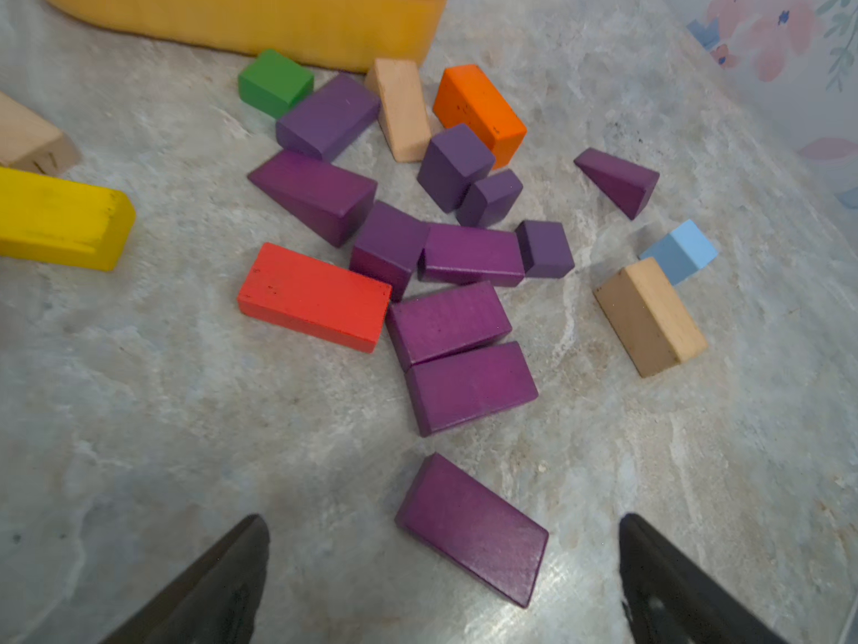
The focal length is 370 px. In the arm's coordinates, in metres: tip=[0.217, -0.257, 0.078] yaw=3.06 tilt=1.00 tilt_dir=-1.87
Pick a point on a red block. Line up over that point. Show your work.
Red block: pixel (299, 293)
Where the gripper would land: (395, 528)
Offset right in the image ~ -0.050 m
Offset up in the image ~ 0.084 m
Image right, in the arm's axes = (cos(yaw), sin(yaw)) = (cos(3.06), sin(3.06)) = (-0.997, 0.082)
Image up, in the arm's axes = (-sin(yaw), cos(yaw)) = (-0.082, -0.997)
Move = offset right * image right + offset up * image up = -0.050 * (-0.997, 0.082) + 0.084 * (-0.082, -0.997) = (0.043, -0.088) m
New position = tip + move = (0.217, -0.257) + (0.043, -0.088) = (0.260, -0.345) m
Distance to move = sqrt(0.043**2 + (-0.088)**2) = 0.098 m
Already lined up (within 0.02 m)? 0.098 >= 0.02, so no
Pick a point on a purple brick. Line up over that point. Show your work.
Purple brick: pixel (328, 119)
Where the gripper would land: (395, 528)
Offset right in the image ~ -0.051 m
Offset up in the image ~ 0.187 m
Image right, in the arm's axes = (cos(yaw), sin(yaw)) = (cos(3.06), sin(3.06)) = (-0.997, 0.082)
Image up, in the arm's axes = (-sin(yaw), cos(yaw)) = (-0.082, -0.997)
Move = offset right * image right + offset up * image up = -0.051 * (-0.997, 0.082) + 0.187 * (-0.082, -0.997) = (0.036, -0.191) m
New position = tip + move = (0.217, -0.257) + (0.036, -0.191) = (0.253, -0.448) m
Distance to move = sqrt(0.036**2 + (-0.191)**2) = 0.194 m
Already lined up (within 0.02 m)? 0.194 >= 0.02, so no
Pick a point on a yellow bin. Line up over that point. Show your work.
Yellow bin: pixel (336, 22)
Where the gripper would land: (395, 528)
Offset right in the image ~ -0.056 m
Offset up in the image ~ 0.237 m
Image right, in the arm's axes = (cos(yaw), sin(yaw)) = (cos(3.06), sin(3.06)) = (-0.997, 0.082)
Image up, in the arm's axes = (-sin(yaw), cos(yaw)) = (-0.082, -0.997)
Move = offset right * image right + offset up * image up = -0.056 * (-0.997, 0.082) + 0.237 * (-0.082, -0.997) = (0.036, -0.241) m
New position = tip + move = (0.217, -0.257) + (0.036, -0.241) = (0.253, -0.498) m
Distance to move = sqrt(0.036**2 + (-0.241)**2) = 0.244 m
Already lined up (within 0.02 m)? 0.244 >= 0.02, so no
